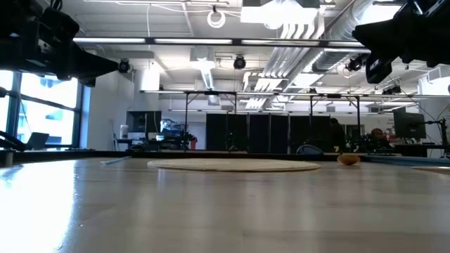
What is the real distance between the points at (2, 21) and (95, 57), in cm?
14.9
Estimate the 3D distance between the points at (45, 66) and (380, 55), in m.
0.53
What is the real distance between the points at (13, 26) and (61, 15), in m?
0.08
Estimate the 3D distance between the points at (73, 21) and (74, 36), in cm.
3.7
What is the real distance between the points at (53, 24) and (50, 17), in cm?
1.2
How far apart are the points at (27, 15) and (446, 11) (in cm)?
63.8
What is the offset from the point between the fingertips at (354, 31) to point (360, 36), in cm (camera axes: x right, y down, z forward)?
0.9, 1.0, 0.0
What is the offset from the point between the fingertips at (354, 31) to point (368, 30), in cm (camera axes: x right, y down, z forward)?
1.5, 0.4, -1.3
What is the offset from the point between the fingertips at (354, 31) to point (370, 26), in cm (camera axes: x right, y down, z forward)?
2.0, -0.3, -1.1
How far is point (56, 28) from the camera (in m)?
0.38
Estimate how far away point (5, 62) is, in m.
0.38
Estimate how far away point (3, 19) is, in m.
0.37
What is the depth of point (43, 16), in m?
0.38
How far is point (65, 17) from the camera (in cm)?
39.2
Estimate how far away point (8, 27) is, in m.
0.38
